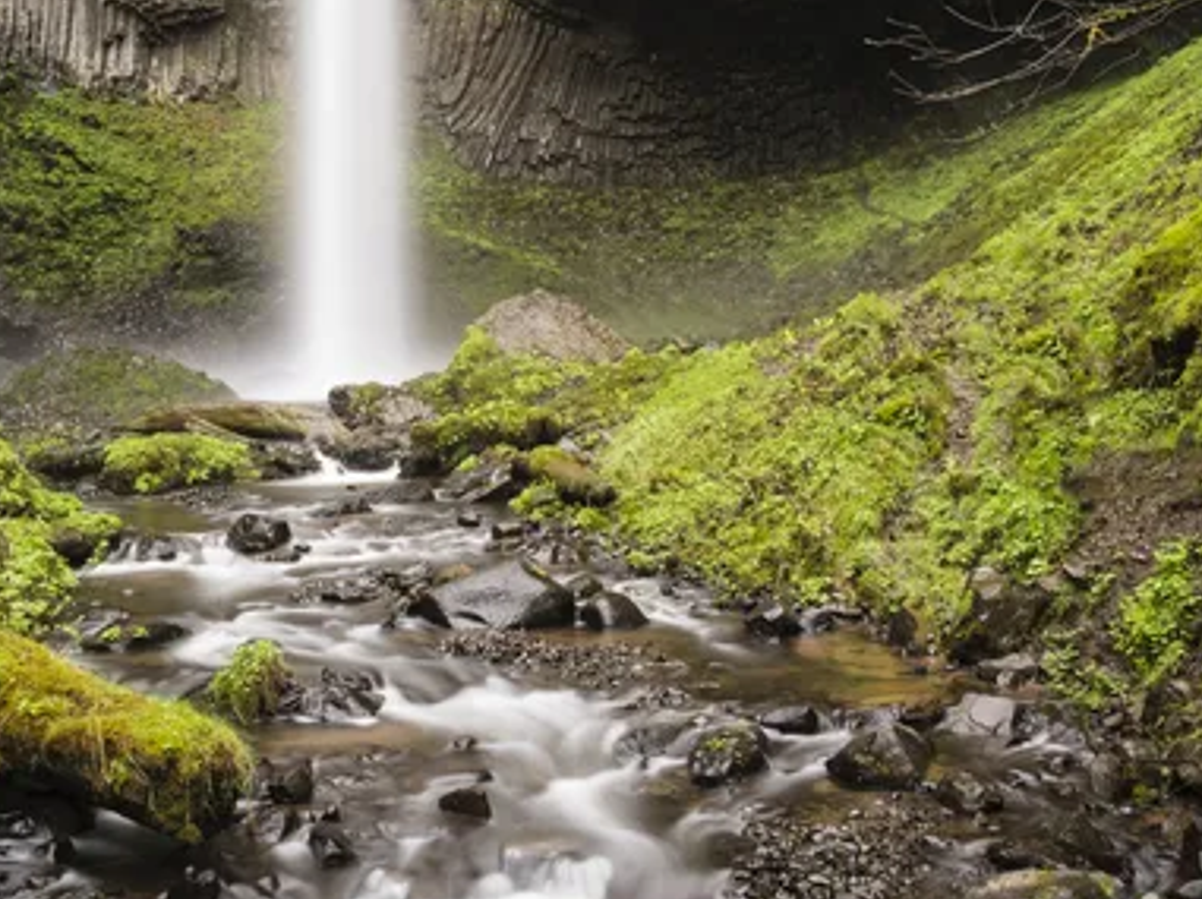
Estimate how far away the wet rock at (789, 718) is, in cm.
565.0
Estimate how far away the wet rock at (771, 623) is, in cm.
714.6
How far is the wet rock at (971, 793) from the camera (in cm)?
476.6
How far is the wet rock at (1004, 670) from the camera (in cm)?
592.2
